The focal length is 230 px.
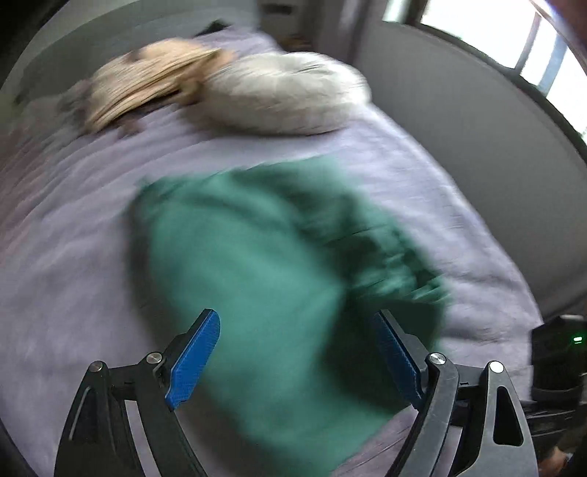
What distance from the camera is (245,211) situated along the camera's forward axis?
0.24 metres

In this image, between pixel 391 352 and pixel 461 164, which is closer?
pixel 391 352

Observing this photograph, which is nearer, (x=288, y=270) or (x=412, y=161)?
(x=288, y=270)

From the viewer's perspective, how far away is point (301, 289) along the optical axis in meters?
0.22

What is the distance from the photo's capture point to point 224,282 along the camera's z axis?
202mm

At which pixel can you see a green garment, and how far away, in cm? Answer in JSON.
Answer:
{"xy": [264, 264], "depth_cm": 22.0}

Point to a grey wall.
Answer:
[495,154]

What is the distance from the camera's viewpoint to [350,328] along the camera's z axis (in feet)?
0.69

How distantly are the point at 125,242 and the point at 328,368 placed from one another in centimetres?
29.0

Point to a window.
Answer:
(514,40)

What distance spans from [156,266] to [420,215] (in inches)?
15.18

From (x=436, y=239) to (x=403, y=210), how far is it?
0.244 ft

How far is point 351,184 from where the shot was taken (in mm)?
365

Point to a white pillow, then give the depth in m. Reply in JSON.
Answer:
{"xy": [286, 95], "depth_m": 0.342}

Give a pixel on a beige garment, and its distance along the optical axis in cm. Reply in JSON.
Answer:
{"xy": [146, 84], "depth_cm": 39.9}

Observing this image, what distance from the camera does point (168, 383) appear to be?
0.06 meters

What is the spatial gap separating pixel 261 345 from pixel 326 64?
1.874 ft

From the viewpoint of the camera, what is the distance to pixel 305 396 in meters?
0.17

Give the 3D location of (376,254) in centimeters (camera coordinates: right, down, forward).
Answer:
(9.3, 0.6, 23.9)

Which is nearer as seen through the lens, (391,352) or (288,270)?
(391,352)

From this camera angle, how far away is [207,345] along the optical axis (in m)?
0.10

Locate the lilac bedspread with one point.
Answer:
[73, 228]

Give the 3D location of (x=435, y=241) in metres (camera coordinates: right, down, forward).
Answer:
(0.223, -0.012, 0.305)
